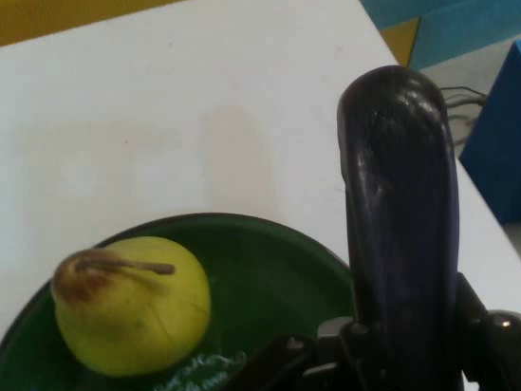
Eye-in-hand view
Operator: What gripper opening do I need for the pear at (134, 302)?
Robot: 78 mm
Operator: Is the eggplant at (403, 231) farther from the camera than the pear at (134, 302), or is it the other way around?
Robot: the pear
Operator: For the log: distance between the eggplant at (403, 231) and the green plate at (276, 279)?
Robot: 203 mm
